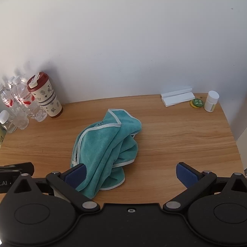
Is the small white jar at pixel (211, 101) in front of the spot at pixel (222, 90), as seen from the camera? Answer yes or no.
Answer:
Yes
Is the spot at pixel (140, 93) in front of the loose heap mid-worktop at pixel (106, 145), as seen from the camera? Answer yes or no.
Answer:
No
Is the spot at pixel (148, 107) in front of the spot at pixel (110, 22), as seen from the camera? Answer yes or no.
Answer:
No
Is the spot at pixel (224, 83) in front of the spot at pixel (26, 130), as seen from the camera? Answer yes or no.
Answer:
Yes
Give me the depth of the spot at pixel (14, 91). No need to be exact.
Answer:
Approx. 44 cm
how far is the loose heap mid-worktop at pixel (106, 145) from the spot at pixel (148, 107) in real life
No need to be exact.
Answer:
Approx. 23 cm
